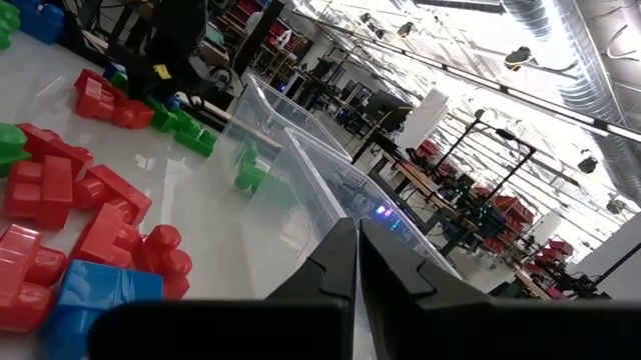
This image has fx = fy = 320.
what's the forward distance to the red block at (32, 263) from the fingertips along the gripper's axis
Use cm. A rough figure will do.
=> Approx. 8 centimeters.
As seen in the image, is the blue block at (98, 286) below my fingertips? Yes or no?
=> Yes.
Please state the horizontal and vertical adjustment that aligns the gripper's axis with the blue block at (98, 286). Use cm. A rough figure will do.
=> Left: 16 centimeters, down: 9 centimeters.
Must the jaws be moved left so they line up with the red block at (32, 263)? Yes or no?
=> Yes.
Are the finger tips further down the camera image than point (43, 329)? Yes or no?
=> No.
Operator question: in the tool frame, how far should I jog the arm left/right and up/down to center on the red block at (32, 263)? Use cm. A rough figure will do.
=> Left: 19 centimeters, down: 7 centimeters.
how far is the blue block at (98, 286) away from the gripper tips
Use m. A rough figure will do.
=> Approx. 0.20 meters.
